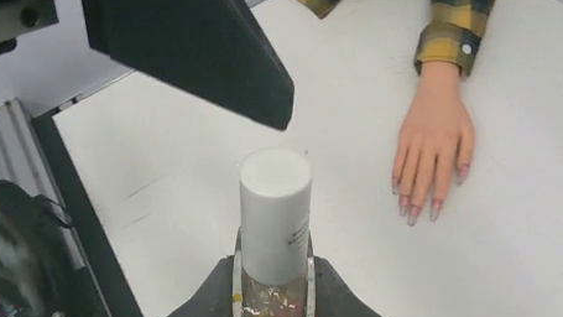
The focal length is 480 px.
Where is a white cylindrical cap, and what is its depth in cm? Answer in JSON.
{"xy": [274, 175], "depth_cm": 11.0}
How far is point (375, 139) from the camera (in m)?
0.617
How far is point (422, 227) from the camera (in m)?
0.549
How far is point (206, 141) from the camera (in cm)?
65.7
